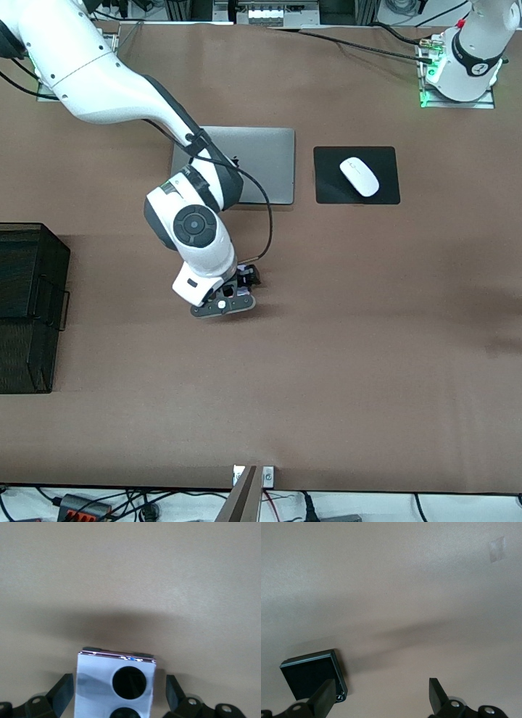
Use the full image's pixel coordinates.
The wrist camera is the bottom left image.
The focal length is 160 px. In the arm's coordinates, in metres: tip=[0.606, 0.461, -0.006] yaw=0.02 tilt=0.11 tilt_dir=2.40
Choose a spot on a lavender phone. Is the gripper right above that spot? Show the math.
Lavender phone: at (115, 684)
Where the gripper would land: (121, 678)
Gap right in the picture ≈ -0.003 m
Gap up in the picture ≈ 0.001 m
Picture right, in the arm's axes = (cos(yaw), sin(yaw)) = (cos(0.02), sin(0.02)) = (1.000, 0.020)
Picture up, in the arm's axes = (-sin(yaw), cos(yaw)) = (-0.020, 1.000)
Move = gap right × picture right + gap up × picture up = -0.003 × (1.000, 0.020) + 0.001 × (-0.020, 1.000) = (-0.003, 0.001) m
Goal = tip + move = (0.606, 0.461) + (-0.003, 0.001) = (0.603, 0.462) m
Distance to move = √((-0.003)² + 0.001²) = 0.003 m
Lined up (within 0.02 m)? 0.003 < 0.02, so yes
